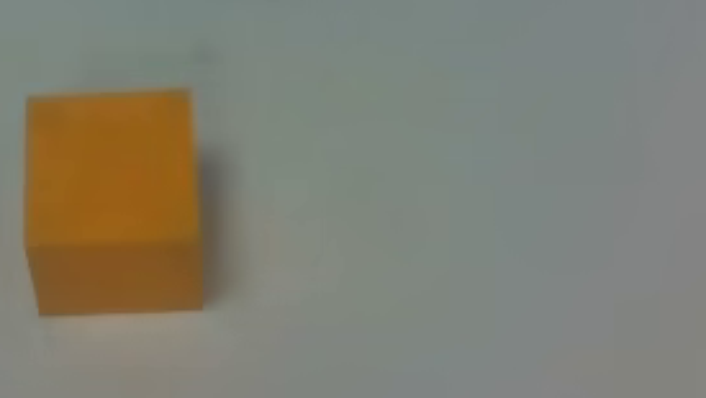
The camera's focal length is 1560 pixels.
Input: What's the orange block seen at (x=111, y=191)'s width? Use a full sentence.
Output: Measured across, the orange block seen at (x=111, y=191) comes to 4.0 centimeters.
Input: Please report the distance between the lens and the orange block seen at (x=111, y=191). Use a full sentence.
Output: Looking through the camera, the orange block seen at (x=111, y=191) is about 36.3 centimeters away.
